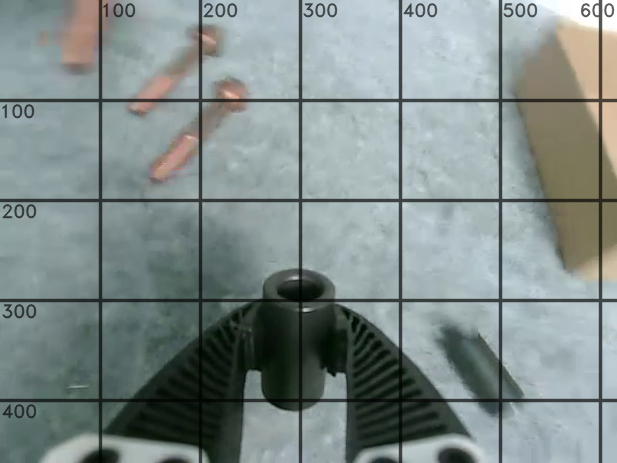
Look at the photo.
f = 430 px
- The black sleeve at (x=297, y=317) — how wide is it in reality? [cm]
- It's about 2.1 centimeters across.
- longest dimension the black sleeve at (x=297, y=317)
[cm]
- I make the black sleeve at (x=297, y=317) about 3.9 centimeters.
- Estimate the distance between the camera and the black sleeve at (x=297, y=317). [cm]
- Looks like 10.6 centimeters.
